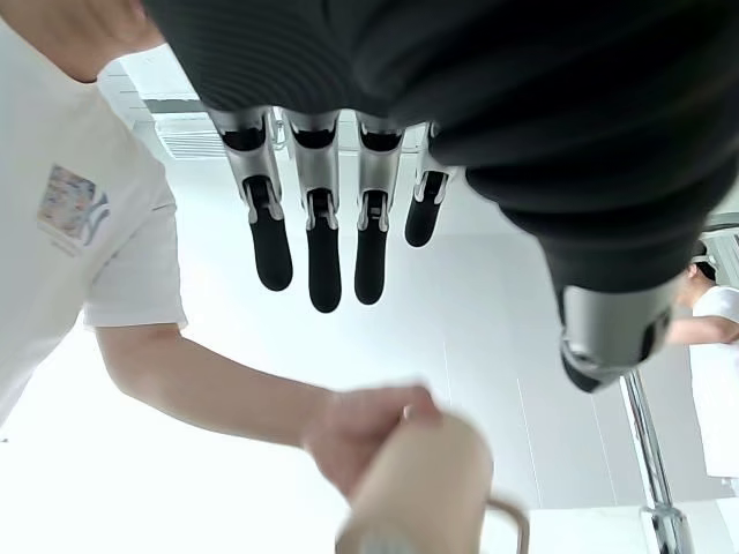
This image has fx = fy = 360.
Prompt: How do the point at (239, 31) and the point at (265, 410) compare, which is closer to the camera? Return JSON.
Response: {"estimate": "point at (239, 31)"}

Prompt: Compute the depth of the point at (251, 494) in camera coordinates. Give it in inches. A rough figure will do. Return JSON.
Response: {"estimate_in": 38}

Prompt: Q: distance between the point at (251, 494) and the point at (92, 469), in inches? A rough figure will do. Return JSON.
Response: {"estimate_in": 17}

